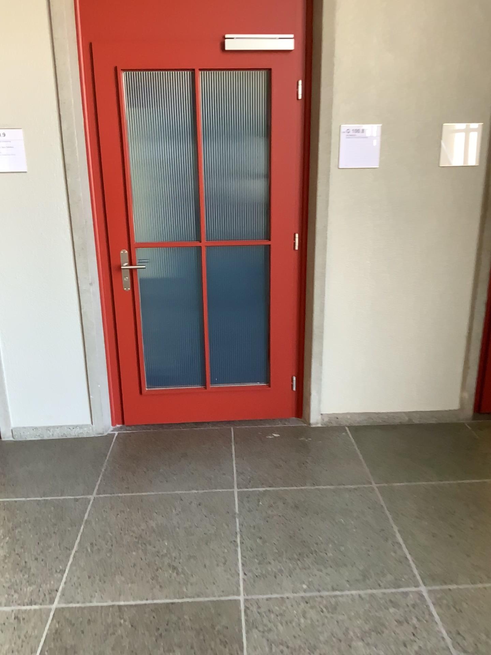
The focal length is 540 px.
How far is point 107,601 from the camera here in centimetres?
200

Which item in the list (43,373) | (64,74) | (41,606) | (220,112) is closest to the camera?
(41,606)

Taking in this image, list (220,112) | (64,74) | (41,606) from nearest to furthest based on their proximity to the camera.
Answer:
(41,606) → (64,74) → (220,112)

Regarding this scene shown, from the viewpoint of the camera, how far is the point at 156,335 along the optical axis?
10.3ft

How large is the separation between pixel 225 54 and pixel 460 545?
8.31 ft

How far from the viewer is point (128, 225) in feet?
9.86

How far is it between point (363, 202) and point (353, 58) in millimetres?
713

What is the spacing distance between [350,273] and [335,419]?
90 cm

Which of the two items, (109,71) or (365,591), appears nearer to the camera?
(365,591)

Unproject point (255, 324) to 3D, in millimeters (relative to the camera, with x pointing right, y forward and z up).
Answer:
(66, 3195, -27)

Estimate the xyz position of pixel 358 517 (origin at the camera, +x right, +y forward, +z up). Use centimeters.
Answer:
(51, 245, -89)

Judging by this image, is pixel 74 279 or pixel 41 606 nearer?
pixel 41 606

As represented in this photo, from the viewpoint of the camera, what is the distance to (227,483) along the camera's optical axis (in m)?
2.71

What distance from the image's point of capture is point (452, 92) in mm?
2814

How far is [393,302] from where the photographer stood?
3123 millimetres

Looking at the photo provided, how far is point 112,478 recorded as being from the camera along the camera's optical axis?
9.08ft

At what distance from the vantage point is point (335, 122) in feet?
9.25

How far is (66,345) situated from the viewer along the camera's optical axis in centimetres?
307

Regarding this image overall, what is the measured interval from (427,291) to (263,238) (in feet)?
3.24

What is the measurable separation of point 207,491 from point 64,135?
191cm

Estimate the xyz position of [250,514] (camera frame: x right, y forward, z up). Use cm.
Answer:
(3, 247, -88)

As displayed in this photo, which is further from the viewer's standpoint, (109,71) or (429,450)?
(429,450)

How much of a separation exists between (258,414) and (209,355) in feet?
1.60
